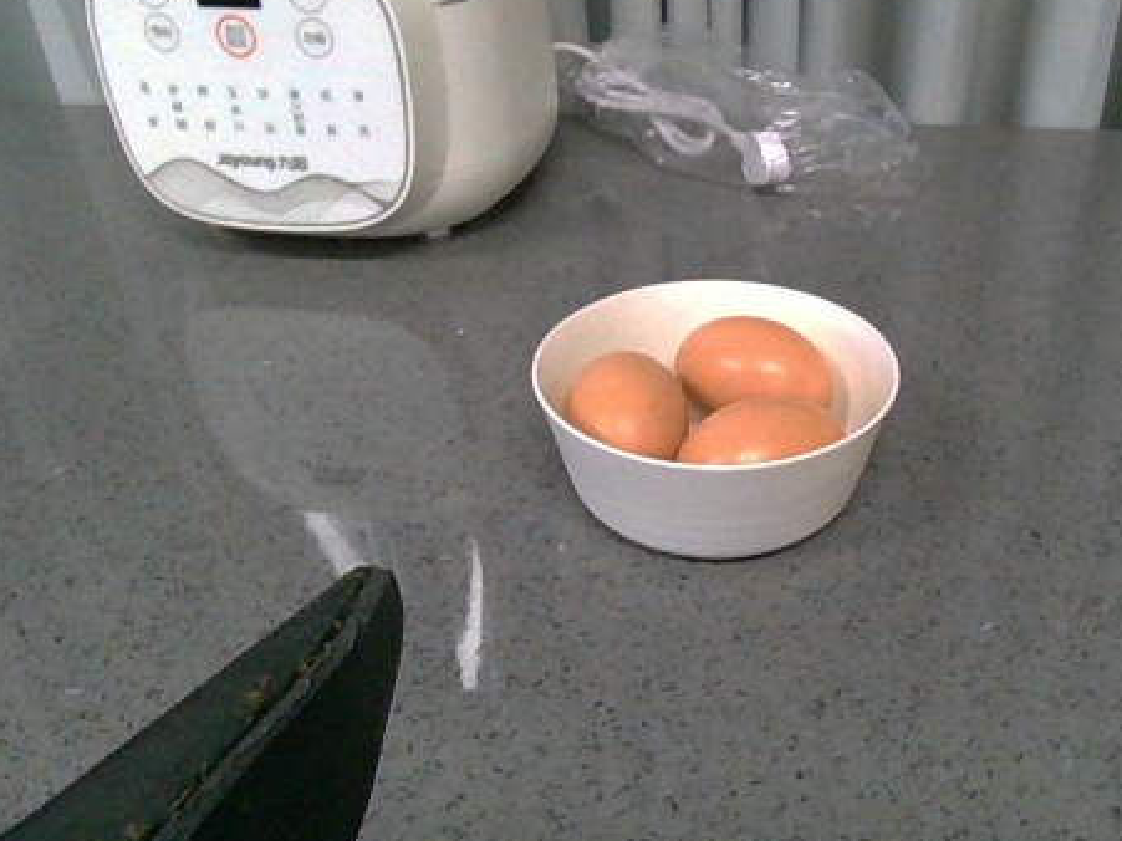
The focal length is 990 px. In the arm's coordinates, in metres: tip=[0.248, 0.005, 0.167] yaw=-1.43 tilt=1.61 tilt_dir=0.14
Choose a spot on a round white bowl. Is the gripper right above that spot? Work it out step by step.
Round white bowl: at (715, 498)
Going straight down, the gripper lands: below the image
Gap right in the image ≈ -0.007 m
Gap up in the image ≈ 0.158 m
Image right, in the arm's axes = (cos(yaw), sin(yaw)) = (cos(-1.43), sin(-1.43)) = (0.140, -0.990)
Image up, in the arm's axes = (-sin(yaw), cos(yaw)) = (0.990, 0.140)
Move = gap right × image right + gap up × image up = -0.007 × (0.140, -0.990) + 0.158 × (0.990, 0.140) = (0.155, 0.029) m
Goal = tip + move = (0.248, 0.005) + (0.155, 0.029) = (0.403, 0.034) m
Length of the move = √(0.155² + 0.029²) = 0.158 m
Lined up (within 0.02 m)? 0.158 ≥ 0.02, so no
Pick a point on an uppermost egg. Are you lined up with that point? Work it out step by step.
Uppermost egg: at (755, 369)
Going straight down, the gripper lands: below the image
Gap right in the image ≈ 0.008 m
Gap up in the image ≈ 0.228 m
Image right, in the arm's axes = (cos(yaw), sin(yaw)) = (cos(-1.43), sin(-1.43)) = (0.140, -0.990)
Image up, in the arm's axes = (-sin(yaw), cos(yaw)) = (0.990, 0.140)
Move = gap right × image right + gap up × image up = 0.008 × (0.140, -0.990) + 0.228 × (0.990, 0.140) = (0.227, 0.024) m
Goal = tip + move = (0.248, 0.005) + (0.227, 0.024) = (0.475, 0.029) m
Length of the move = √(0.227² + 0.024²) = 0.228 m
Lined up (within 0.02 m)? 0.228 ≥ 0.02, so no
